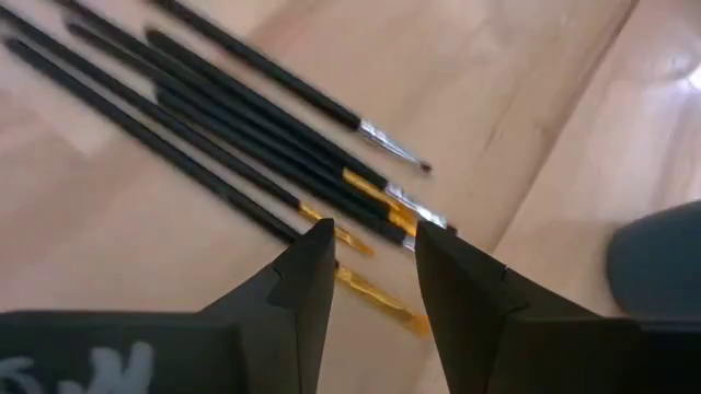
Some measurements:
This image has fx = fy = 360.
> If someone blew on the thin paintbrush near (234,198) from the side facing away from the middle of the photo, which way would it drift in the image, left or right? Format: JSON
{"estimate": "right"}
> Filling the blank in 'the thin paintbrush is to the ___ of the silver metal ferrule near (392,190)', which word makes it true, right or left? Format: JSON
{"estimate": "left"}
